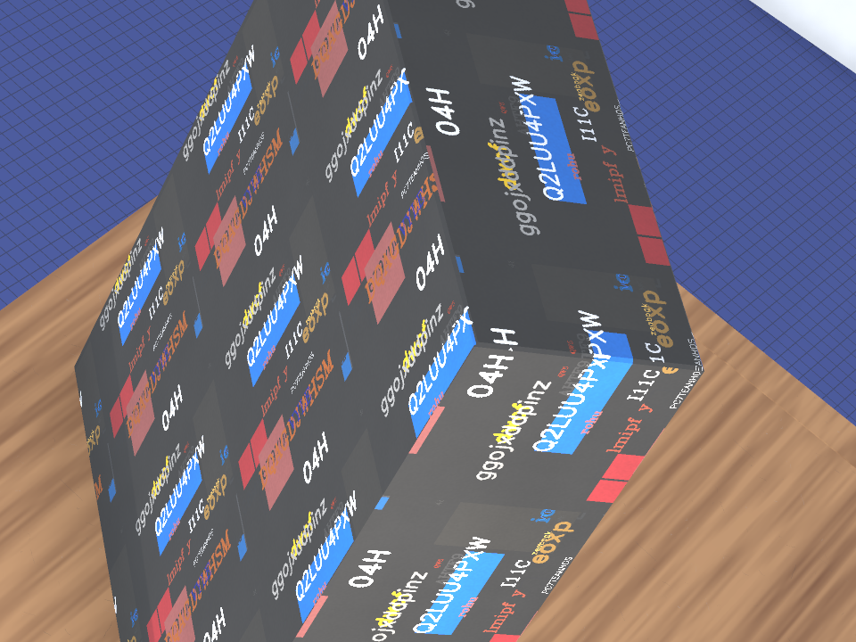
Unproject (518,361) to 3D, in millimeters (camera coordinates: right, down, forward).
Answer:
(20, 9, 751)

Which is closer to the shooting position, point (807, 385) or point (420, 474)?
point (420, 474)

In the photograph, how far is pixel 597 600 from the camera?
3.341 feet

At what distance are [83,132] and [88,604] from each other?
2.427 meters

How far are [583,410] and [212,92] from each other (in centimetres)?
19.0

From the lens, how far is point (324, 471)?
814mm

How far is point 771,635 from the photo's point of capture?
1037 mm

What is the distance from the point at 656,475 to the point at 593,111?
0.273 metres

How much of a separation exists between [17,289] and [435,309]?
243.3 centimetres

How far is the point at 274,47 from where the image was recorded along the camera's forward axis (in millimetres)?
873

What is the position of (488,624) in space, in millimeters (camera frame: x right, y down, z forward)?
(15, 76, 833)

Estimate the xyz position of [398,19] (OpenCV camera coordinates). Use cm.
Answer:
(-0.7, -7.3, 80.7)

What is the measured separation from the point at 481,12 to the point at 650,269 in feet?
0.276

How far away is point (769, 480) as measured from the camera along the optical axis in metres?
1.083

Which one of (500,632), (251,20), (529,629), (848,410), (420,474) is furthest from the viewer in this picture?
(848,410)

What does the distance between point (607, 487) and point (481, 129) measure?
9.1 centimetres

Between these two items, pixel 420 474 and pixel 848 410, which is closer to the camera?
pixel 420 474

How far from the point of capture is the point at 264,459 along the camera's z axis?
85.1cm

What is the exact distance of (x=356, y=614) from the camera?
0.818m

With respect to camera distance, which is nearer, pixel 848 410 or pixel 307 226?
pixel 307 226

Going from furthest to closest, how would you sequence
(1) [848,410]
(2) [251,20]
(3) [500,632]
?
(1) [848,410]
(2) [251,20]
(3) [500,632]

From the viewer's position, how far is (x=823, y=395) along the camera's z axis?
3.515 meters

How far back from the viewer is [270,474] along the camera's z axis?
0.846 meters
